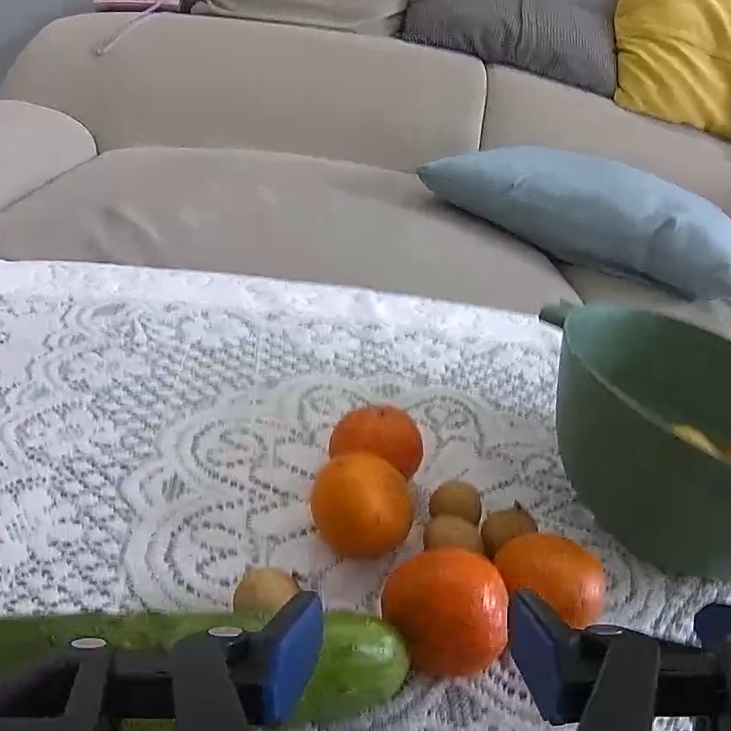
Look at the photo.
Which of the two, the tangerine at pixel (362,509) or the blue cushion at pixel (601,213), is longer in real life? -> the blue cushion
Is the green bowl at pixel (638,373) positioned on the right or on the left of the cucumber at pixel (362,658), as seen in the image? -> right
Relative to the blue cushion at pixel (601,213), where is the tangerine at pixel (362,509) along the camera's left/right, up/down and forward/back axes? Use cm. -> 25.2 centimetres to the left / 32.0 centimetres down / 47.6 centimetres back
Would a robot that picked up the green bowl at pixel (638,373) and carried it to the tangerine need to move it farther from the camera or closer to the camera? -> closer
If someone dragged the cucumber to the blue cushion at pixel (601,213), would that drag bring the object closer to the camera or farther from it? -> farther
